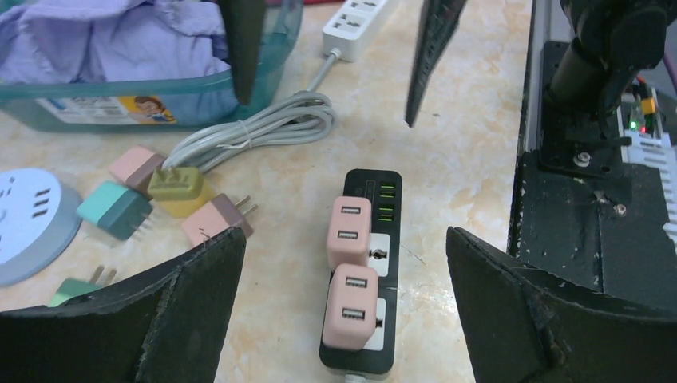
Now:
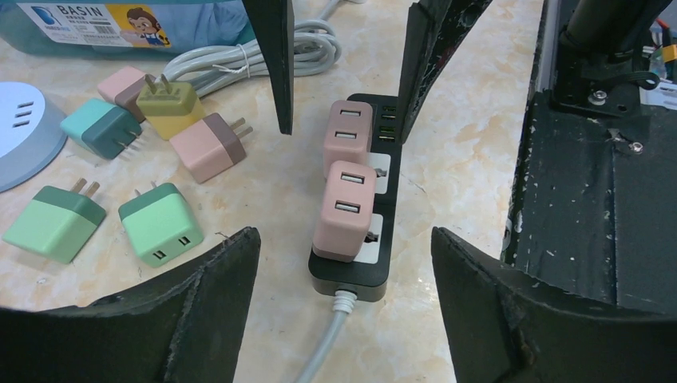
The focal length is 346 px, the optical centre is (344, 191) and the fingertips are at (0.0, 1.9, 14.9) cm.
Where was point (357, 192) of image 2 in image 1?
[361, 297]
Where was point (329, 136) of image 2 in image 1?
[332, 235]
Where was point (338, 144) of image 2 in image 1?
[341, 245]
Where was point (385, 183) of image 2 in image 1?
[386, 265]
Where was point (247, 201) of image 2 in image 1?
[256, 279]
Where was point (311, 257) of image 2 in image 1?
[322, 346]
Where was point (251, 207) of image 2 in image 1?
[261, 286]
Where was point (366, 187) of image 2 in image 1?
[369, 290]
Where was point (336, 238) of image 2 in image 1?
[344, 341]
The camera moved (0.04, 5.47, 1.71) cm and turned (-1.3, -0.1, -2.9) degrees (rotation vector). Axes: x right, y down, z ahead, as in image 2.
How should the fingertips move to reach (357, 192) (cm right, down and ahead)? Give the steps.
Same point in image 1: (361, 297)
Lens distortion: small
Without the rotation = (361, 297) rotated by (1.3, 0.1, 2.9) degrees = (356, 289)
Parallax in y = 289 - 192 = 97 px
Pixels from centre = 289 - 191 = 98 px
Depth = (focal length * move down - pixels from centre * move ahead) / parallax = (346 * 5.47 - 98 * 1.71) / 97 = (1892.62 - 167.58) / 97 = 1725.04 / 97 = 17.8 cm
Right of the camera = (x - centre x) * depth / focal length = (357 - 344) * 17.8 / 346 = 0.7 cm
Down from the camera = (y - centre y) * depth / focal length = (192 - 191) * 17.8 / 346 = 0.1 cm
From the fingertips = (right, down, depth) - fingertips = (0.7, 0.1, 17.8) - (0.0, 1.9, 14.9) = (0.7, -1.8, 2.9) cm
Between the fingers? no
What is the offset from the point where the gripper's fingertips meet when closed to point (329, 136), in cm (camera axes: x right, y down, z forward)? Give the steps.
Same point in image 1: (332, 235)
Lens distortion: small
Without the rotation = (332, 235) rotated by (1.3, 0.1, 2.9) degrees = (331, 226)
Parallax in y = 226 - 136 = 90 px
Pixels from centre = 226 - 191 = 35 px
Depth = (focal length * move down - pixels from centre * move ahead) / parallax = (346 * 5.47 - 35 * 1.71) / 90 = (1892.62 - 59.85) / 90 = 1832.77 / 90 = 20.4 cm
Right of the camera = (x - centre x) * depth / focal length = (329 - 344) * 20.4 / 346 = -0.9 cm
Down from the camera = (y - centre y) * depth / focal length = (136 - 191) * 20.4 / 346 = -3.2 cm
From the fingertips = (right, down, depth) - fingertips = (-0.9, -3.2, 20.4) - (0.0, 1.9, 14.9) = (-0.9, -5.1, 5.5) cm
Between the fingers? no
